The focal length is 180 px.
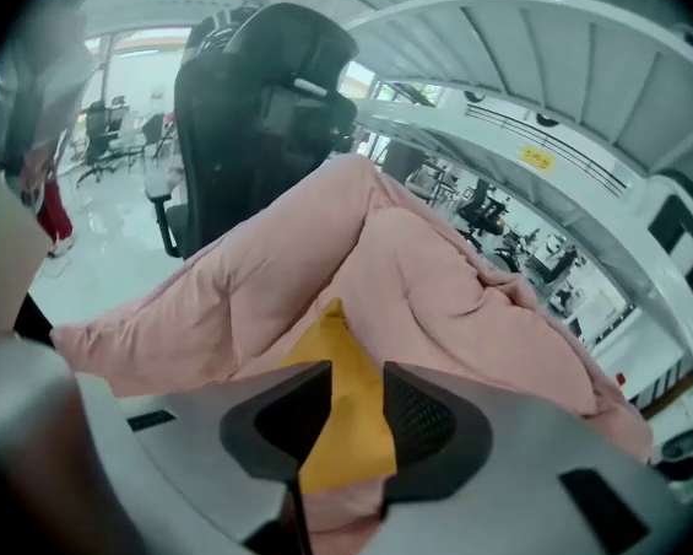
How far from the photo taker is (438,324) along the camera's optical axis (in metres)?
0.169

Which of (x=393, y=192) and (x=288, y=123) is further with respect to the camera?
(x=288, y=123)

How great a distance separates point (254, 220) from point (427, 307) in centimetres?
26.7

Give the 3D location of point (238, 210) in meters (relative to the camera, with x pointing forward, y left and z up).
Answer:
(0.509, 0.332, 0.201)

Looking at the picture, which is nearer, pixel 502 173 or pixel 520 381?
pixel 520 381

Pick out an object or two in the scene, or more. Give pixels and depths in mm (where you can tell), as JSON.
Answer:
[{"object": "pink seat", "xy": [445, 284], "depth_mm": 175}, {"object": "yellow cushion", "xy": [350, 388]}]

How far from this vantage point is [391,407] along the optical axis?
3.84 inches

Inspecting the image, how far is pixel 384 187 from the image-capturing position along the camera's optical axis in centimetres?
26.6

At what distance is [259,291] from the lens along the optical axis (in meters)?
0.275

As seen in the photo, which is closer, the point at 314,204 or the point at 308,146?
the point at 314,204

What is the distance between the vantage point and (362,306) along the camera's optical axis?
227mm

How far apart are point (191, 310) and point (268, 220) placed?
190 millimetres

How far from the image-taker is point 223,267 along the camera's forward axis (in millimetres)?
259

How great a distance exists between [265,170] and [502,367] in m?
0.668

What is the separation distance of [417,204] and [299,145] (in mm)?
472

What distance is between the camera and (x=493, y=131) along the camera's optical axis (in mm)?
221

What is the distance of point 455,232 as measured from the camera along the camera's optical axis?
216mm

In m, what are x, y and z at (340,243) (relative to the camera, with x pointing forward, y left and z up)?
(0.270, 0.009, 0.050)
